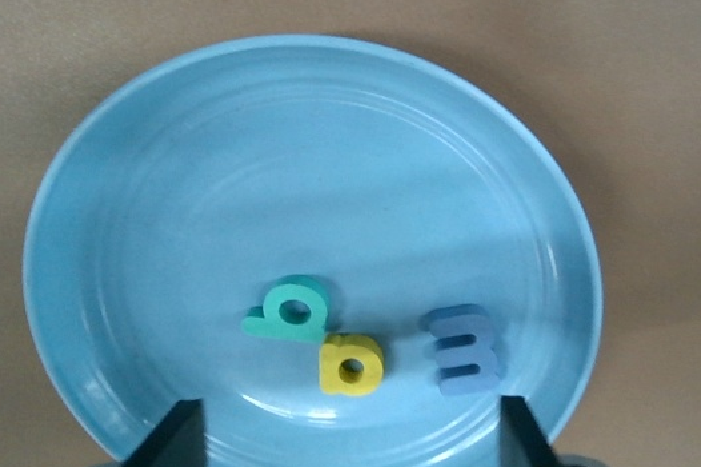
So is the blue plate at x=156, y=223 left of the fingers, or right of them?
Left.
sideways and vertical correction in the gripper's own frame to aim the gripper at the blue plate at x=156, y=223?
73 millimeters left, then 57 millimeters up.
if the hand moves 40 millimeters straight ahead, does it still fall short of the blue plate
No.
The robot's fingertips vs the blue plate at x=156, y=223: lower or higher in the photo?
Lower.
